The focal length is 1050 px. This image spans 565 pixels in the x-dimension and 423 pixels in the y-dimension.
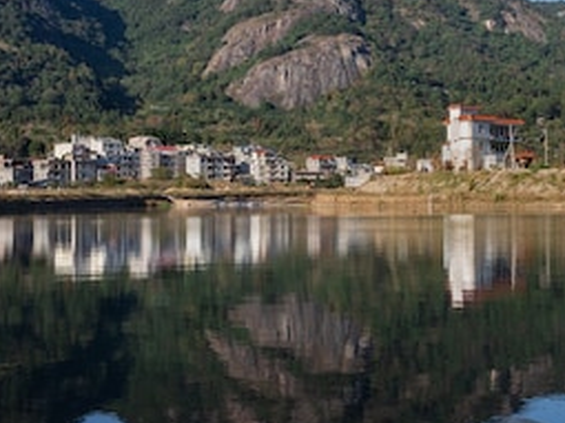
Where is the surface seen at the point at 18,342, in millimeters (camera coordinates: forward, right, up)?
(30014, -7523, -3724)

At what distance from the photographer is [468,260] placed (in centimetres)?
5223

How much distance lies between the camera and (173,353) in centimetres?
2794

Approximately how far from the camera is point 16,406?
22.4 m

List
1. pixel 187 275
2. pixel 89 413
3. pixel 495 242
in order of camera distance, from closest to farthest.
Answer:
pixel 89 413 < pixel 187 275 < pixel 495 242

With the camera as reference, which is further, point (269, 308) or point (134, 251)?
point (134, 251)

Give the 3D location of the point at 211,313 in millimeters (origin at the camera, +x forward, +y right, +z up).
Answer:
(35399, -2382, -3387)

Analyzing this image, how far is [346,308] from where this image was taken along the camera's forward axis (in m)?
36.1

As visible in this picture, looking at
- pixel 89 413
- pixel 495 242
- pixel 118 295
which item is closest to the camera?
pixel 89 413

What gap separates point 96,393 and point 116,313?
39.7 feet

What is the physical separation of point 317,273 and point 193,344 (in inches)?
765

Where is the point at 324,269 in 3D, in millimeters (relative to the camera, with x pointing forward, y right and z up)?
(50215, 1964, -2697)

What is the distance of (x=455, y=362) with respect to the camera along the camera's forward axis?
26.5m

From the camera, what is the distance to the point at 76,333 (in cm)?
3151

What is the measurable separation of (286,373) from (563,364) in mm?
6767

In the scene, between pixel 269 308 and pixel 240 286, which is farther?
pixel 240 286

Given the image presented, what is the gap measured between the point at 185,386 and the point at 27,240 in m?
54.2

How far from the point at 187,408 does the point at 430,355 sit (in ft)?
25.4

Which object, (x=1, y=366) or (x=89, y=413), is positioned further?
(x=1, y=366)

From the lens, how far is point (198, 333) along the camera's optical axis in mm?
31199

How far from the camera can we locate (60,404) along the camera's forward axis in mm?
22594

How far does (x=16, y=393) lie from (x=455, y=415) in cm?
959

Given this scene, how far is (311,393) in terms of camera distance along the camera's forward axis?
2315cm
